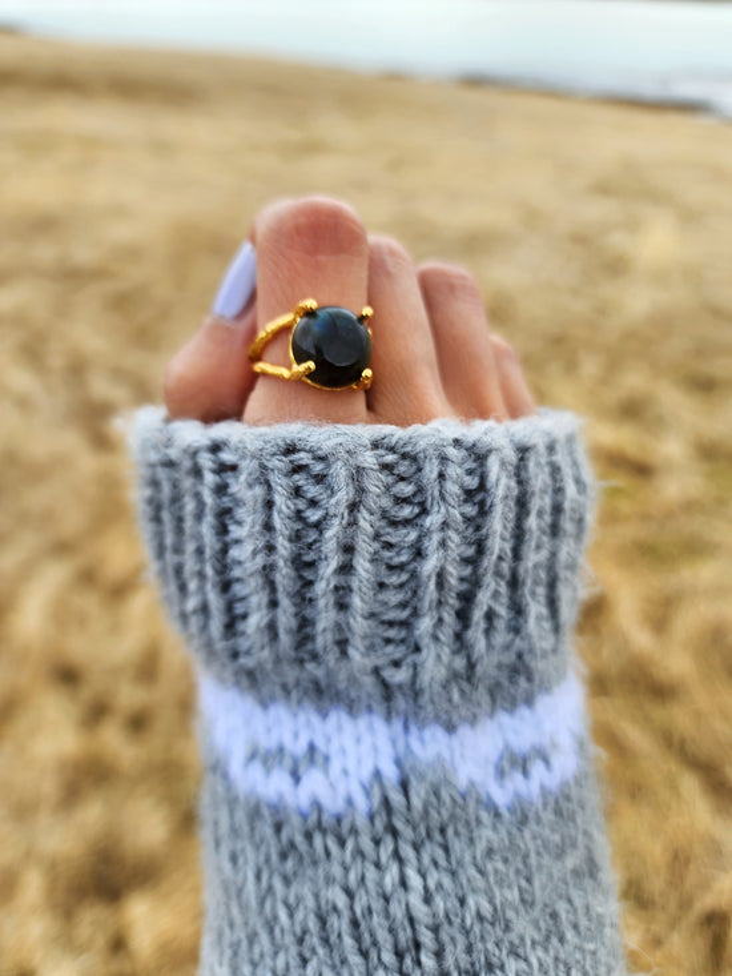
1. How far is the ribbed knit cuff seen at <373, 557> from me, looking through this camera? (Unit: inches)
About 6.7in.
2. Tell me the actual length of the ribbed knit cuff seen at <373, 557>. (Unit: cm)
About 7.9cm.
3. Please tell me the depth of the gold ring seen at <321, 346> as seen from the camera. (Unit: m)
About 0.188m.
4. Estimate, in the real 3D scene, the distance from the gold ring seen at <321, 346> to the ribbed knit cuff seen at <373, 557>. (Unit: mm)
About 45mm.
